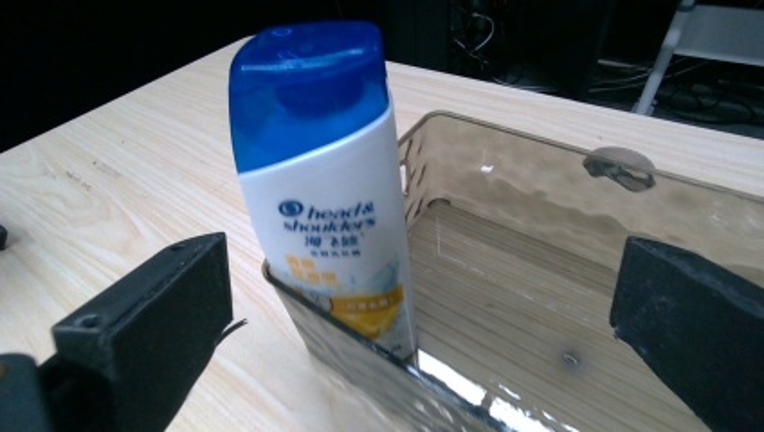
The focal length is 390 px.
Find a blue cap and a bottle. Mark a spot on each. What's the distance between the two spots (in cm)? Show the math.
Blue cap: pixel (307, 85), depth ≈ 10.3 cm
Bottle: pixel (314, 139), depth ≈ 11.2 cm
Offset across the image ≈ 1.3 cm
Depth offset = 11.2 - 10.3 = 0.9 cm
Total distance = √(offset across the image² + depth offset²) = √(1.3² + 0.9²) = 1.6 cm
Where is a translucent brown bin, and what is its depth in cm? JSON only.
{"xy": [527, 207], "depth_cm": 26.1}
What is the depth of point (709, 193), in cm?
18.6
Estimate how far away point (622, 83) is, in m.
1.620
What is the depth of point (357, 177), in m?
0.121
